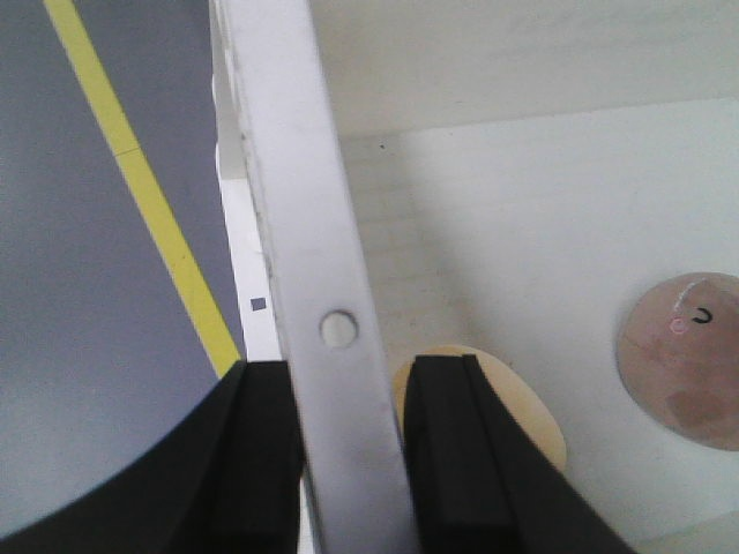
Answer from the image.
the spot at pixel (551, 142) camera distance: 380 mm
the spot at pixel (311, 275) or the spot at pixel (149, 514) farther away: the spot at pixel (311, 275)
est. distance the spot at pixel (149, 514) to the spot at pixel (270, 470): 19 mm
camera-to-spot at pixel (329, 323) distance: 88 mm
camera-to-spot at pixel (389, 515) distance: 82 mm
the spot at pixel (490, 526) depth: 68 mm
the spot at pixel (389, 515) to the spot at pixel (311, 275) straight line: 37 mm
